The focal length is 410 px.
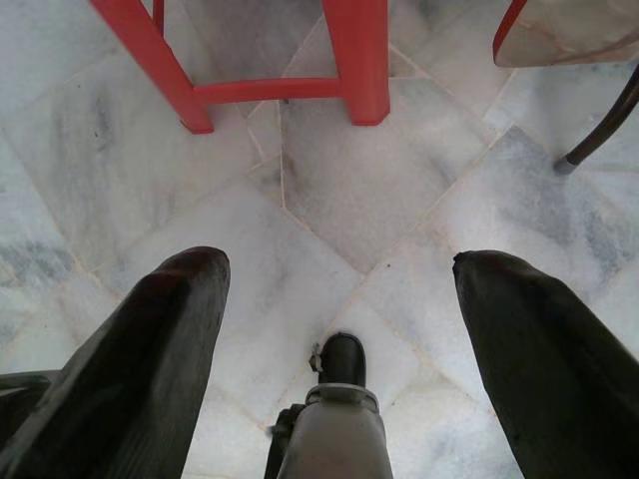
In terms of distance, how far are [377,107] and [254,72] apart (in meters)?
0.223

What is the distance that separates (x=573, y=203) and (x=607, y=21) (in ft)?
1.191

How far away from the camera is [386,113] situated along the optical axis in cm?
64.4

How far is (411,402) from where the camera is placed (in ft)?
2.011

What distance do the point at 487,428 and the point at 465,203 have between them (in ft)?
1.127

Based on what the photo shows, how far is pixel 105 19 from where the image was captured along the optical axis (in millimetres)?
393

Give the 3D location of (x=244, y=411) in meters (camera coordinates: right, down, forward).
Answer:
(-0.114, 0.280, 0.638)

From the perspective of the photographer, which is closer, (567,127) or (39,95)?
(567,127)

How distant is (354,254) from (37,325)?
55.7 centimetres

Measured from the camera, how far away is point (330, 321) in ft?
2.084

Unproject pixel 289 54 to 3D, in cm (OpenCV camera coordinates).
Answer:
(-4.5, -30.2, 66.8)

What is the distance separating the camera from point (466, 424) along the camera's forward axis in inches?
23.73

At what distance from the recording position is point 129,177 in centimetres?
68.7

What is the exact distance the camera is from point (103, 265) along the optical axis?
2.242 feet

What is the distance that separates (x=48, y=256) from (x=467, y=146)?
2.392 ft

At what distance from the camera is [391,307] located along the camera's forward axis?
62.8 centimetres

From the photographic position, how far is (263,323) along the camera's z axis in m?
0.646

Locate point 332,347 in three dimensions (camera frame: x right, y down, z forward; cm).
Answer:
(2.6, 17.4, 62.1)

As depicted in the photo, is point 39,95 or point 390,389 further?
point 39,95

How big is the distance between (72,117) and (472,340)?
2.625ft
